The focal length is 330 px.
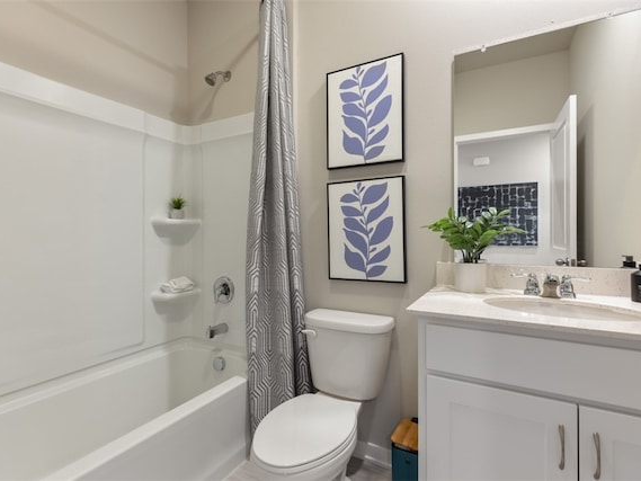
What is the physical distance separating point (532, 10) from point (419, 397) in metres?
1.61

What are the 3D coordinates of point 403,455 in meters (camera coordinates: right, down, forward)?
(0.35, 0.91, 1.40)

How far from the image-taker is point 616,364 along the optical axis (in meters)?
0.88

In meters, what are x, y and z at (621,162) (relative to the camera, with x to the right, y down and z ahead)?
(1.14, -0.29, 1.26)

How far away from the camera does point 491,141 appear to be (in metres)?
1.48

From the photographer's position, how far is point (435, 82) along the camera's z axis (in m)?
1.55

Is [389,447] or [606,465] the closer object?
[606,465]

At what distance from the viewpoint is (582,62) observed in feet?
4.35

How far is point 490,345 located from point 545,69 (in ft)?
3.81

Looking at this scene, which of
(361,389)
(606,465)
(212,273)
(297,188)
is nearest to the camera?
(606,465)

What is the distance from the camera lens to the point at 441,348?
3.63 feet

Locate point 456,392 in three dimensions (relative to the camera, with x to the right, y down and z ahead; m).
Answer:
(0.44, 0.50, 1.08)

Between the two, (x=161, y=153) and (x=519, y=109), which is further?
(x=161, y=153)

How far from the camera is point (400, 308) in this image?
1643mm

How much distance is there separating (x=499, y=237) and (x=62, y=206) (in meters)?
2.13

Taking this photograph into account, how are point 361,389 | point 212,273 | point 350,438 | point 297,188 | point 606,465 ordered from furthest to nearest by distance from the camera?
1. point 212,273
2. point 297,188
3. point 361,389
4. point 350,438
5. point 606,465

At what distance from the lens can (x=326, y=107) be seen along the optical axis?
1.84 metres

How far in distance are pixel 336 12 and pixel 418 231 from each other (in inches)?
50.2

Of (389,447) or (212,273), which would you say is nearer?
(389,447)

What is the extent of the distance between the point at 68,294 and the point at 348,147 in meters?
1.64

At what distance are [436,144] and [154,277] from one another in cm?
186

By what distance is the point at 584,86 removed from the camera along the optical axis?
133 centimetres

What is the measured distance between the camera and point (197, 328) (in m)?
2.29
